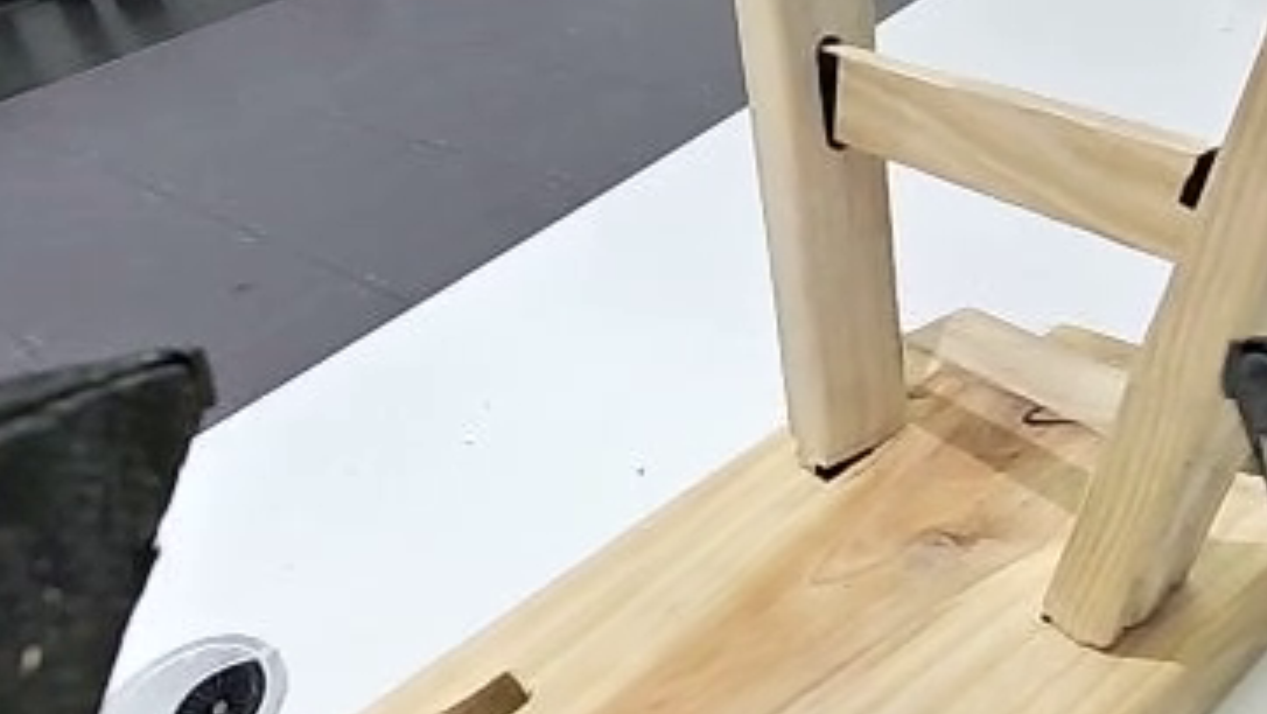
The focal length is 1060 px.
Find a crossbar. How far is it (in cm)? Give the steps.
Pixel: (1027, 152)
Edges: (991, 196), (1021, 92)
Apparent size = √((1021 - 991)² + (196 - 92)²) = 108 px
True size ≈ 2.4 cm
Depth = focal length × true size / apparent size = 1060 × 2.4 / 108 = 23.6 cm
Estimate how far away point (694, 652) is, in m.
0.282
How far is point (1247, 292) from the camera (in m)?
0.201
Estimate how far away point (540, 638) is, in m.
0.295
